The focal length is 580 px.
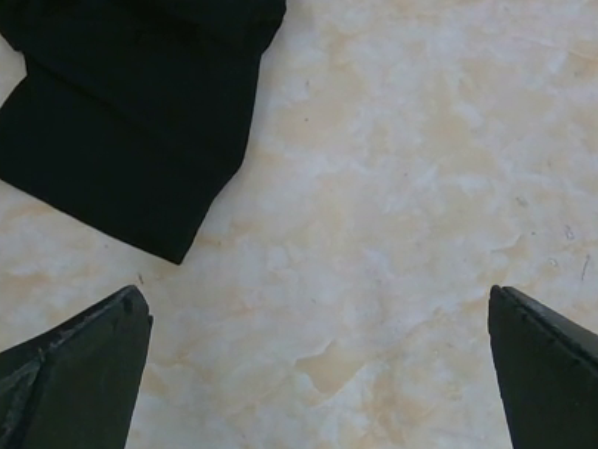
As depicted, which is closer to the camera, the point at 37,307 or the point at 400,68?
the point at 37,307

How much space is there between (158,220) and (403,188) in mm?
169

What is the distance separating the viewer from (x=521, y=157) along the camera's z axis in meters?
0.411

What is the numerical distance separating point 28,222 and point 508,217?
0.329m

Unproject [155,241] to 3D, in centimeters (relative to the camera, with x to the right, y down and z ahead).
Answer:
(-9.4, 1.1, 38.2)

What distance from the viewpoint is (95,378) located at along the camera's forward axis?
4.50 inches

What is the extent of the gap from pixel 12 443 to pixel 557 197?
0.389 metres

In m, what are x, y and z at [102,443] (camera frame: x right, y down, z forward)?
(-0.040, 0.045, 0.118)

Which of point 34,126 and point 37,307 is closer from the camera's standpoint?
point 37,307

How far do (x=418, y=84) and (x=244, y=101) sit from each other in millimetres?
133

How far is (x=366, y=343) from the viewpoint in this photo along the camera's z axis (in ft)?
1.193

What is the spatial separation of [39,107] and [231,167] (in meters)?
0.148

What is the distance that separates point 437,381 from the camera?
35.4 cm

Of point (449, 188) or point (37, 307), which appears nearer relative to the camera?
point (37, 307)

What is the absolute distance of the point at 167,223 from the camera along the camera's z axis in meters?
0.384

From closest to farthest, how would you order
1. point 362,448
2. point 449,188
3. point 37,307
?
point 362,448 < point 37,307 < point 449,188

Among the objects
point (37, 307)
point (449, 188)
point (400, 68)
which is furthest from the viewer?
point (400, 68)

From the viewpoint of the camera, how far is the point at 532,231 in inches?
15.36

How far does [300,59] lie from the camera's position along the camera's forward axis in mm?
443

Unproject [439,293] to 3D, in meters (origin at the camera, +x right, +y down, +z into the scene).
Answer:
(0.092, 0.045, 0.375)

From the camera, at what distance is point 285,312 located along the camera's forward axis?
14.62 inches

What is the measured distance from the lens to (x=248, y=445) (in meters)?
0.342

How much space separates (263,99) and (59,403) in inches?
13.92
